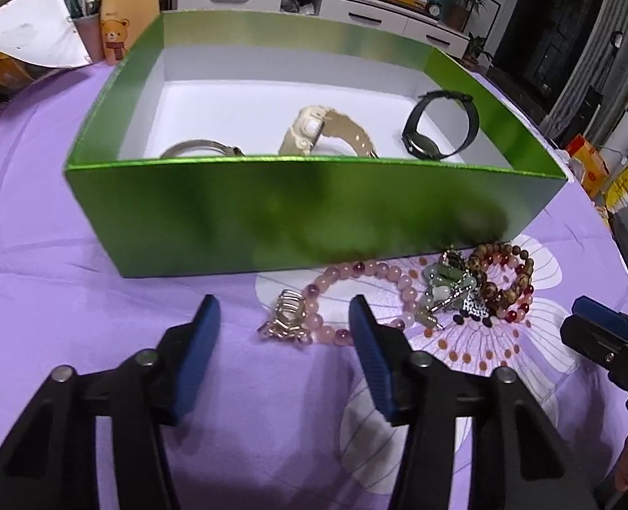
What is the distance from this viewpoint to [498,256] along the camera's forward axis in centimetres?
19.1

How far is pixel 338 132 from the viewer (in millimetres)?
198

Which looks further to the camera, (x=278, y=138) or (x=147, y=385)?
(x=278, y=138)

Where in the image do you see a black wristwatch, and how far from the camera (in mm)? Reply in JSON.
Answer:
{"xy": [440, 127], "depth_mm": 271}

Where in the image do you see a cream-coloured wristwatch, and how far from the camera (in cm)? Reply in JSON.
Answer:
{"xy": [318, 131], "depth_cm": 16.0}

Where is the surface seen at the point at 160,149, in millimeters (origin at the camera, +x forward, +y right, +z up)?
(172, -102, 69)

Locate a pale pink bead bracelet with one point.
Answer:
(409, 295)

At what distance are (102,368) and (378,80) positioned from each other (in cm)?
33.3

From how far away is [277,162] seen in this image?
0.087m

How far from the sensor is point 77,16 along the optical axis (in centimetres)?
16.9

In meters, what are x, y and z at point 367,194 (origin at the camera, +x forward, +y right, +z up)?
(0.111, 0.021, 0.023)

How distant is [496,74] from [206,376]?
125.82 inches

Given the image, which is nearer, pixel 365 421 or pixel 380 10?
pixel 365 421

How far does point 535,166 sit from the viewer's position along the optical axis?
0.176 metres

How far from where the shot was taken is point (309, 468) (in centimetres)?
10.4

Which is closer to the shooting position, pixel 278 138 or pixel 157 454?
pixel 157 454

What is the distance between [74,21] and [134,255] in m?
0.317

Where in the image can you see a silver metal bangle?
(200, 145)

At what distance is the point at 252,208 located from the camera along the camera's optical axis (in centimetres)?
10.2

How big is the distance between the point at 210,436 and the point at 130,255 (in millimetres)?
83

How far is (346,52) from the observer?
239mm
